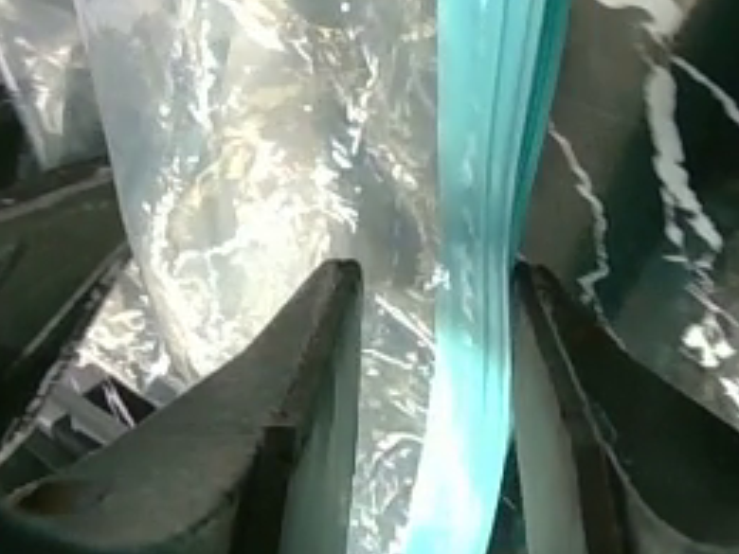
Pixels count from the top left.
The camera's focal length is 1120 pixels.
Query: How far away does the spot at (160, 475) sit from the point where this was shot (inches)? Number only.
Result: 3.3
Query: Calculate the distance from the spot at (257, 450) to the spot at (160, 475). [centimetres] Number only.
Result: 0.8
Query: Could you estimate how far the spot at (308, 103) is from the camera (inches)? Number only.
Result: 6.9
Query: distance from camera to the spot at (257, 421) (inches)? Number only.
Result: 3.7
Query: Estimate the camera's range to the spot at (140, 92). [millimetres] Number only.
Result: 191
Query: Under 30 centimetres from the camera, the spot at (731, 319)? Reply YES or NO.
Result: YES.
